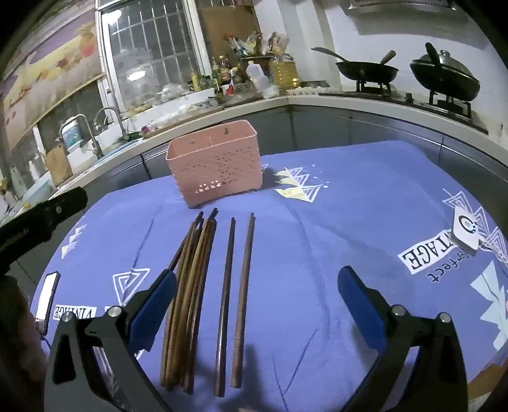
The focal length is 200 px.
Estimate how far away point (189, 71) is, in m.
1.151
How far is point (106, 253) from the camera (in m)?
0.298
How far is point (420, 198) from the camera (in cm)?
25.9
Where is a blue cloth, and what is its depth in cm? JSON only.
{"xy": [362, 205], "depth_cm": 27.9}
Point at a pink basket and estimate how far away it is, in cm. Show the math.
Location: (216, 162)
Endpoints: (172, 174), (259, 151)
Span in pixels = √((259 − 172)² + (174 − 151)²) = 90 px
True span ≈ 15.7 cm
Distance from the camera = focal length × true span / span in pixels = 200 × 15.7 / 90 = 34.9 cm
